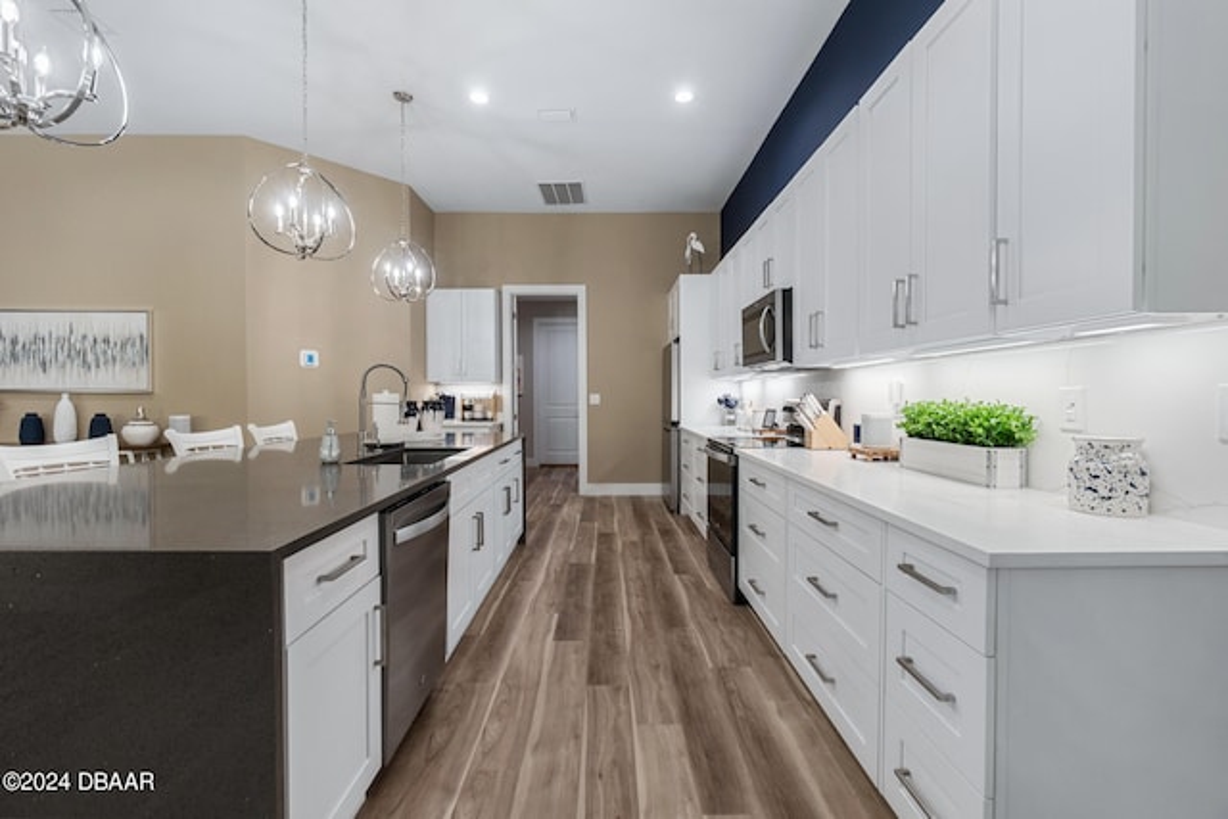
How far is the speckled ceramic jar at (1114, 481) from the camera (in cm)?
127.2
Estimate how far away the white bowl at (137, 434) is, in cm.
421.9
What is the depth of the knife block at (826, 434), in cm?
278.5
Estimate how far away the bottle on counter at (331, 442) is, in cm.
202.5
